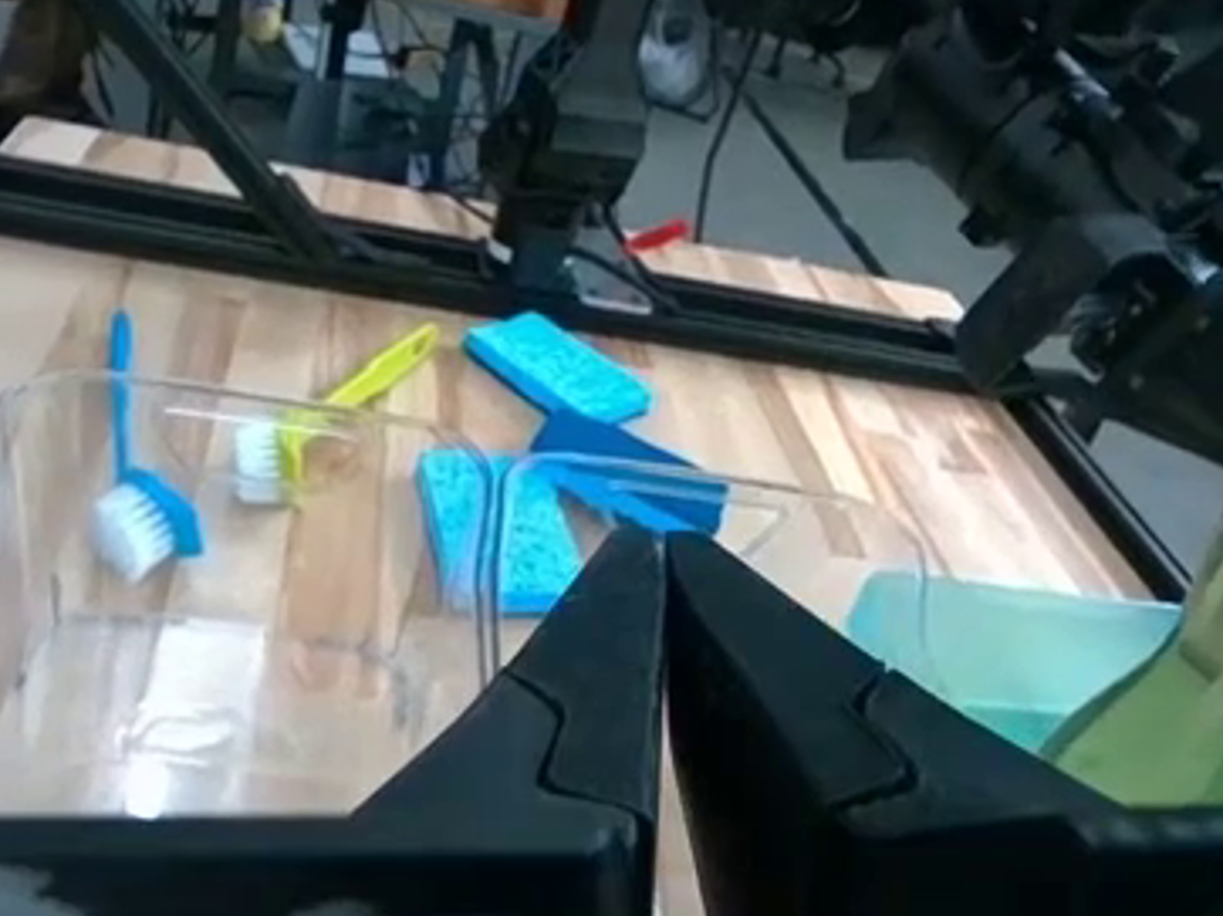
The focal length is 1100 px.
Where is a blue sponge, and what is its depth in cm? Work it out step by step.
Position in the image: (559, 373)
Endpoints: (480, 324), (633, 418)
Span in pixels = √((633 − 480)² + (418 − 324)²) = 180 px
Actual span ≈ 11.3 cm
Depth = focal length × actual span / span in pixels = 1100 × 11.3 / 180 = 69.1 cm
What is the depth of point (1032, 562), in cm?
64.5
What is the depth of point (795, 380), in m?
0.766
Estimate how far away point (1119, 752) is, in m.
0.360
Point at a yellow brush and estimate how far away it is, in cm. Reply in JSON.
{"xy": [271, 441], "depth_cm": 50.6}
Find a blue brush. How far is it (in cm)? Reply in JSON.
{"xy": [146, 525], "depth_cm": 44.7}
